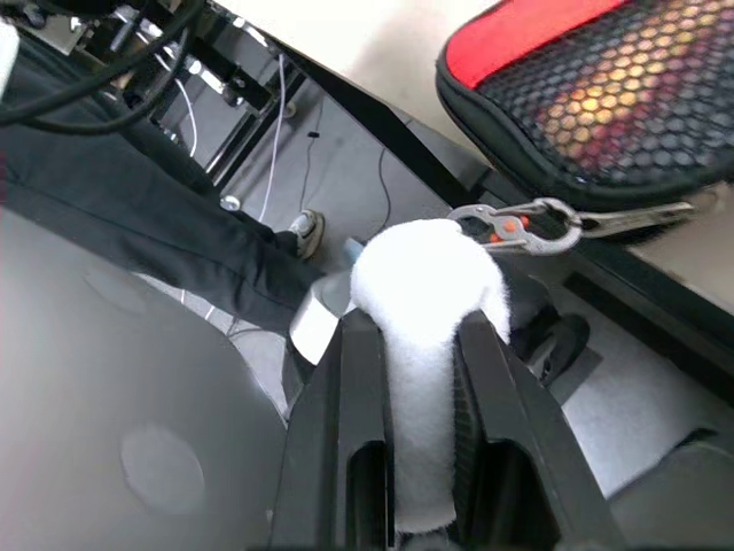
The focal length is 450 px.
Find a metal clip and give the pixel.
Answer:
[522, 224]

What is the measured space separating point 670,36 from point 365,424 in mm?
153

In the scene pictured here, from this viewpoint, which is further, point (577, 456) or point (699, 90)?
point (699, 90)

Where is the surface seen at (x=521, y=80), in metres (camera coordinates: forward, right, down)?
(0.159, 0.056, -0.068)

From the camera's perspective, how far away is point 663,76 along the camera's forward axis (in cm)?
13.4

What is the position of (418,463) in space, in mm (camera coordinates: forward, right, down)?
(77, 10, 32)

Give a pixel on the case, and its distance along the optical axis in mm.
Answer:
(596, 93), 142 mm

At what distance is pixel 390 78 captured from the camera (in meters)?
0.242

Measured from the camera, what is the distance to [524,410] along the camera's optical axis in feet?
0.213

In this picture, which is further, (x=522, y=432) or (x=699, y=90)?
(x=699, y=90)

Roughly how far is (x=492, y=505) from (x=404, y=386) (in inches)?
0.86

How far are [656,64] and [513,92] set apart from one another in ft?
0.140

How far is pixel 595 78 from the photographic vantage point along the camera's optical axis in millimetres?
145

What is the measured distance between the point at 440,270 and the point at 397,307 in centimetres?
1.1

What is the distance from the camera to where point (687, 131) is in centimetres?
12.4

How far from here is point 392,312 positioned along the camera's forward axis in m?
0.079

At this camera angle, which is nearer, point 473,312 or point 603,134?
point 473,312

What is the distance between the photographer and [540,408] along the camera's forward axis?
6.6 centimetres

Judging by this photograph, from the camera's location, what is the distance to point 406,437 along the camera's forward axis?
0.077m
